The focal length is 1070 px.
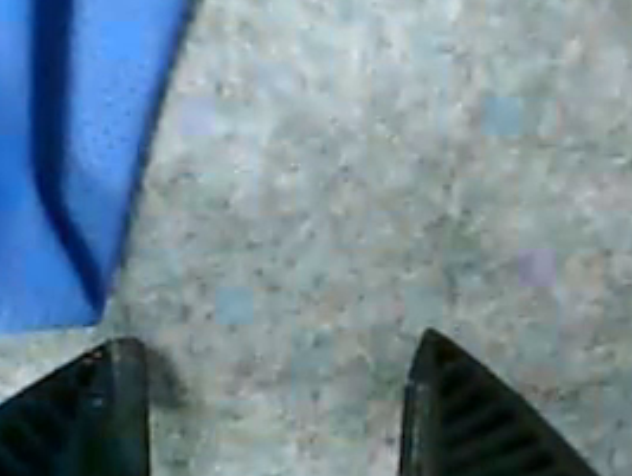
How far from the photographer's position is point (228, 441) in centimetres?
12.7

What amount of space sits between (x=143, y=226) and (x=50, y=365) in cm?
2.0

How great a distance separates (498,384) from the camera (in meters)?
0.113

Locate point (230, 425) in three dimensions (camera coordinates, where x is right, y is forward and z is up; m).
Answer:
(-0.010, 0.126, -0.022)

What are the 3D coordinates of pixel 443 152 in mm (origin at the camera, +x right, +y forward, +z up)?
(14, 120, 9)

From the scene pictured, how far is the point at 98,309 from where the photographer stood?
0.107m

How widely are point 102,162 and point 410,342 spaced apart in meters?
0.041

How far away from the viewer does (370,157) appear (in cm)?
11.9

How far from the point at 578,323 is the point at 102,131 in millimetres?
58

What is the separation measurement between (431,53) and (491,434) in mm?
40

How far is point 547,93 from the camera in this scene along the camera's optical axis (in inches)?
4.71

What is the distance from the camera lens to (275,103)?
0.383 ft

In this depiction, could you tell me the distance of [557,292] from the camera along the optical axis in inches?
4.96

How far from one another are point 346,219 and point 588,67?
0.030m

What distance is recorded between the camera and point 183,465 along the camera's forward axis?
0.127 m

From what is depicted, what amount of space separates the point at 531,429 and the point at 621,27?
0.144 feet

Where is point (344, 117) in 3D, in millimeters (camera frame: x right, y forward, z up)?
(3, 118, 13)

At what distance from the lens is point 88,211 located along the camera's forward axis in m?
0.112
